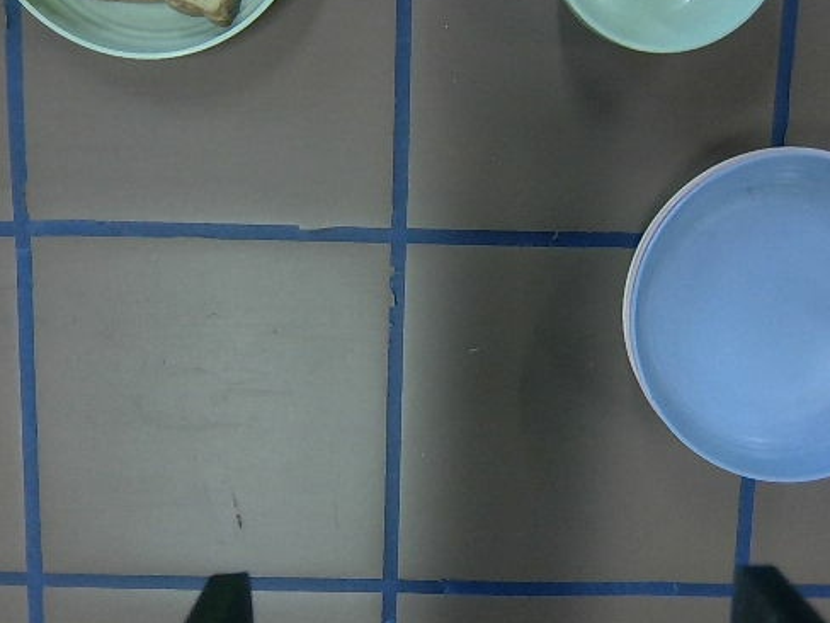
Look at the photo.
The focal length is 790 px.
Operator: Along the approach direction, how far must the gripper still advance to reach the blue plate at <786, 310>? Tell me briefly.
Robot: Estimated 35.5 cm.
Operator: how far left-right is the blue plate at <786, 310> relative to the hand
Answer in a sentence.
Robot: I'd say 22.2 cm to the right.
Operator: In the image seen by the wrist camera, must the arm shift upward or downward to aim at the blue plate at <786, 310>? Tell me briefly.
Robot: Up, toward the blue plate at <786, 310>.
